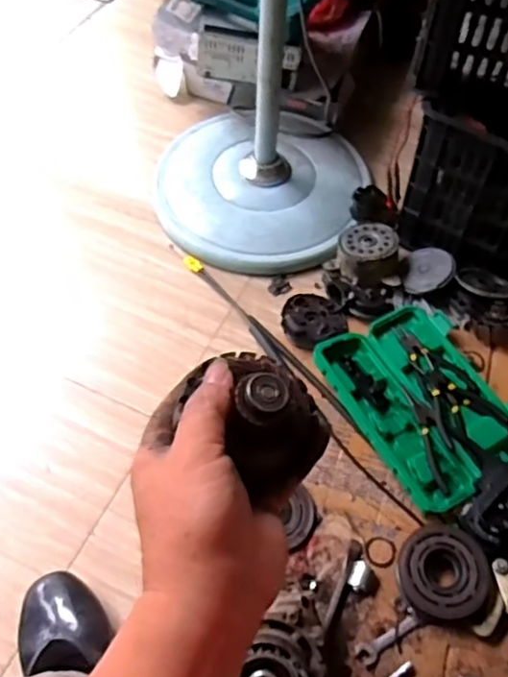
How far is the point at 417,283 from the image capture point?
1.054 m

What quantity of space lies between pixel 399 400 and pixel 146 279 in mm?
473

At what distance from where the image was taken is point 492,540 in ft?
2.615

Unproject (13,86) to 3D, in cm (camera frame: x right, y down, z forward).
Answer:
(-53.3, -56.0, 144.6)

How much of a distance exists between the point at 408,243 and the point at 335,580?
61.2 cm

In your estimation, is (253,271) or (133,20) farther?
(133,20)

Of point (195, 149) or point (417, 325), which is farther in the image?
point (195, 149)

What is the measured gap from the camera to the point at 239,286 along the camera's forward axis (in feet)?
3.544

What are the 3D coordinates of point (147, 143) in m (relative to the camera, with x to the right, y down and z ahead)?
(-0.208, -0.382, 1.261)

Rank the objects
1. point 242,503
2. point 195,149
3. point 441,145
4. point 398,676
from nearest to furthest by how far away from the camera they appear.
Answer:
point 242,503
point 398,676
point 441,145
point 195,149

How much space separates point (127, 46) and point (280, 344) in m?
0.919

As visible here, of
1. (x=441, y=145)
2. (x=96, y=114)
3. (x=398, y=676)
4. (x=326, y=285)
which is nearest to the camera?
(x=398, y=676)

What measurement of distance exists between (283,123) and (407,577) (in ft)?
2.818

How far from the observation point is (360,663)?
2.558ft

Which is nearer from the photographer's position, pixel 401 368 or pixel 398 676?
pixel 398 676

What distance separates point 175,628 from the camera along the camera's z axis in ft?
0.899

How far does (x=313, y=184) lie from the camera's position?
3.785 feet

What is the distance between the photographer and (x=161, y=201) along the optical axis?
1.174 metres

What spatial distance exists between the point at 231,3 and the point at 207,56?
0.318ft

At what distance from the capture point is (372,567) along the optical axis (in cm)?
82.6

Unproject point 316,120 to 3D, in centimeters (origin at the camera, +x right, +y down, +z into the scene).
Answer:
(12.4, -43.4, 126.1)

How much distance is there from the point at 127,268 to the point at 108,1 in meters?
0.862

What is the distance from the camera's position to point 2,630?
79.7 centimetres
